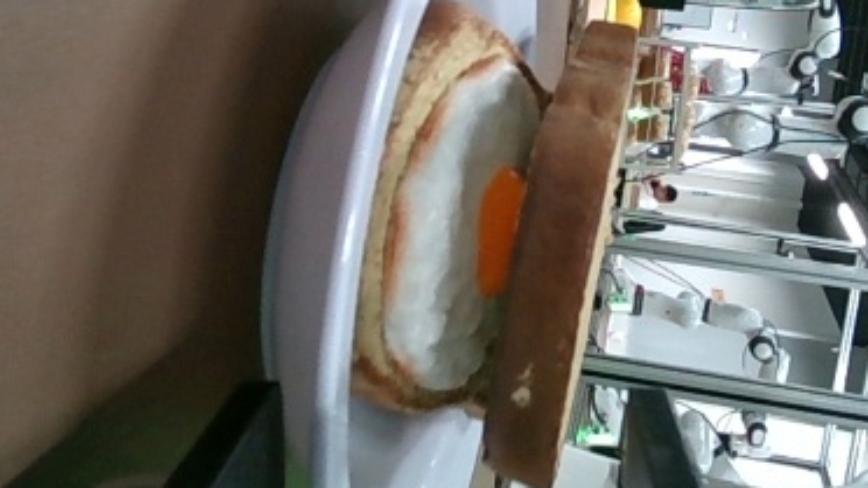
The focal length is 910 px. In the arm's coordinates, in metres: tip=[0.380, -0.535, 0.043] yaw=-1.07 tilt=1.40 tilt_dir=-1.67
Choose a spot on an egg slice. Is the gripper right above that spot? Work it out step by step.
Egg slice: at (458, 232)
Where the gripper would land: (189, 410)
Offset right in the picture ~ 0.066 m
Offset up in the picture ~ -0.012 m (as if seen from straight overhead; perspective puts the point's pixel above the landing spot)
Picture right, in the arm's axes = (cos(yaw), sin(yaw)) = (cos(-1.07), sin(-1.07)) = (0.480, -0.877)
Picture up, in the arm's axes = (-sin(yaw), cos(yaw)) = (0.877, 0.480)
Move = offset right * picture right + offset up * picture up = 0.066 * (0.480, -0.877) + (-0.012) * (0.877, 0.480) = (0.021, -0.064) m
New position = tip + move = (0.380, -0.535) + (0.021, -0.064) = (0.401, -0.599) m
Distance to move = sqrt(0.021**2 + (-0.064)**2) = 0.067 m
Lined up (within 0.02 m)? 0.067 >= 0.02, so no
